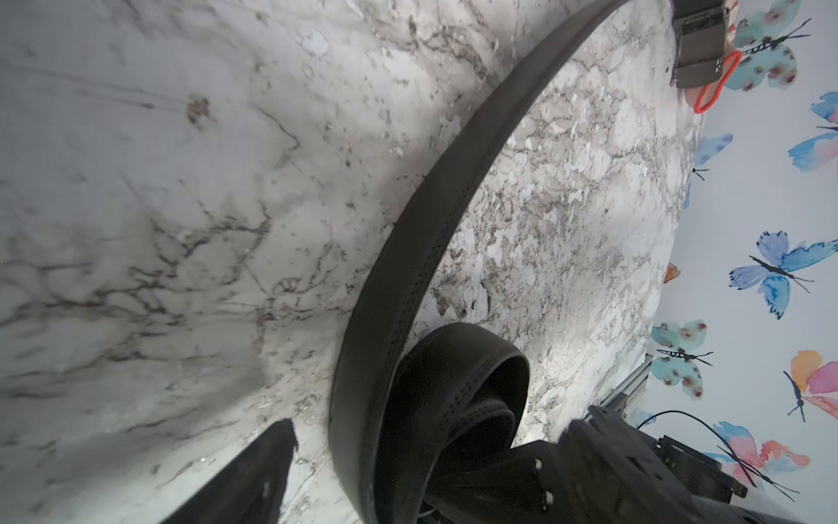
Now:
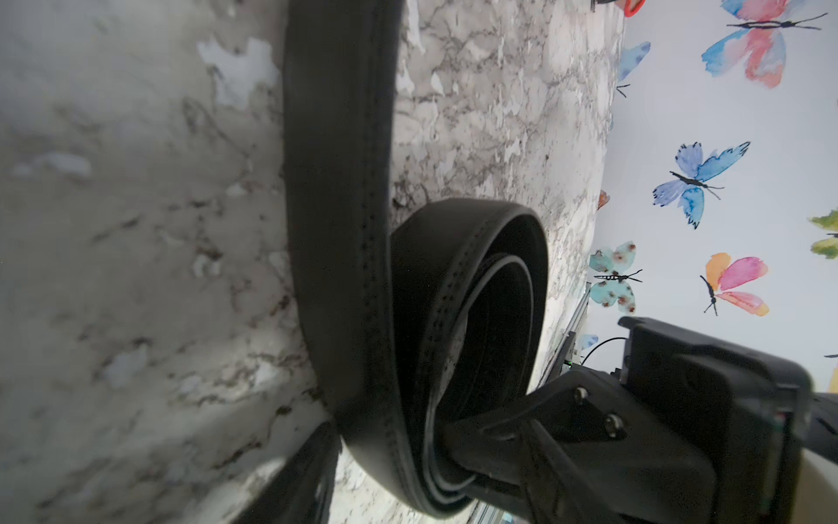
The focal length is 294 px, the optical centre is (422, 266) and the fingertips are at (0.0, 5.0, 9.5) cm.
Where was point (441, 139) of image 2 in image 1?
[526, 175]
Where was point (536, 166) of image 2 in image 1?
[595, 214]
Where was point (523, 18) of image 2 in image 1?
[593, 110]
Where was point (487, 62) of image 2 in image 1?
[563, 135]
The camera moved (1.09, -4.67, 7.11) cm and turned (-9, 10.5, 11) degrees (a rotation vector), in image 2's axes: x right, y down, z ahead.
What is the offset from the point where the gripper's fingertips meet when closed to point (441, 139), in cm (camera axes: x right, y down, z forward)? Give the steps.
Same point in image 1: (526, 175)
Lens distortion: small, but non-square pixels can throw off triangulation
Depth by eye ≈ 12.1 cm
Right of the camera ≈ 0.8 cm
Down from the camera ≈ -4.9 cm
Offset = (right, down, depth) − fingertips = (0.8, -4.9, 12.1) − (0.0, 5.0, 9.5) = (0.8, -9.9, 2.6) cm
Is that point where the fingertips would close? no
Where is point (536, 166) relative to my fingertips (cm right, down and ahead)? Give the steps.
Same point in image 1: (595, 214)
Lens distortion: small, but non-square pixels can throw off triangulation
Depth by eye ≈ 22.3 cm
Right of the camera ≈ 8.6 cm
Down from the camera ≈ -7.2 cm
Offset = (right, down, depth) − fingertips = (8.6, -7.2, 22.3) − (0.0, 5.0, 9.5) = (8.6, -12.2, 12.8) cm
Is that point where the fingertips would close? no
